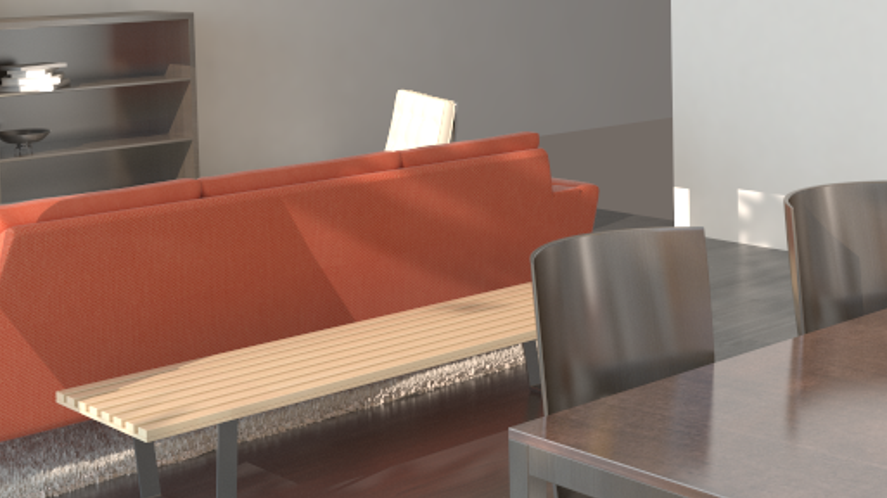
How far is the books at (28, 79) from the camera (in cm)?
876.5
